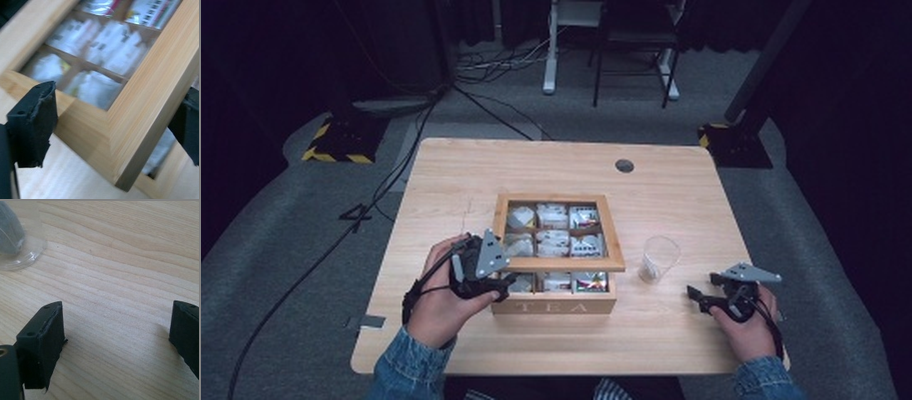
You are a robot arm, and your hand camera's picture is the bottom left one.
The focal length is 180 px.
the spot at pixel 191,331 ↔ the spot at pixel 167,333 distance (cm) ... 3.4
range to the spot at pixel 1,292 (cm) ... 12.3
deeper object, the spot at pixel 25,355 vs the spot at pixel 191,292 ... spot at pixel 191,292
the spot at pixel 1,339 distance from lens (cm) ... 10.6
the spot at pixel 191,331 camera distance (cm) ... 7.4
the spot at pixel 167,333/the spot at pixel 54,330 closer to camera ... spot at pixel 54,330
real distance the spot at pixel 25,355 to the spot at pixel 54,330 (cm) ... 1.7
